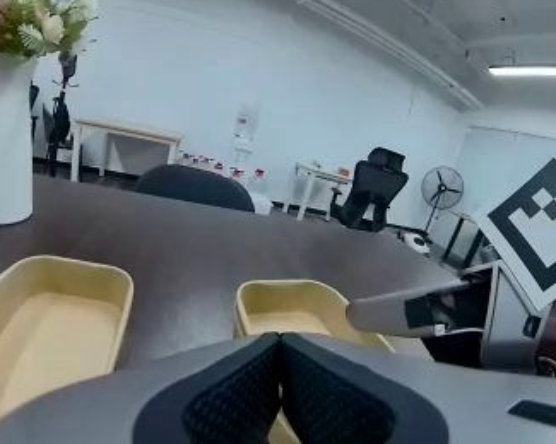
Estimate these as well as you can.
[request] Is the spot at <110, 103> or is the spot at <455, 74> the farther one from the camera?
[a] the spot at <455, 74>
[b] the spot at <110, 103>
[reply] [a]
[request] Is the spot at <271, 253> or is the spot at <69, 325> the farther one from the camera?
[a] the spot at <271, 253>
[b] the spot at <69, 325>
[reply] [a]
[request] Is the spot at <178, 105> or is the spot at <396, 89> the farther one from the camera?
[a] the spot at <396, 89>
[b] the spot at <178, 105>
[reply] [a]
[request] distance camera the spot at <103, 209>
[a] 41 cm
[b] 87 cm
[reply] [a]
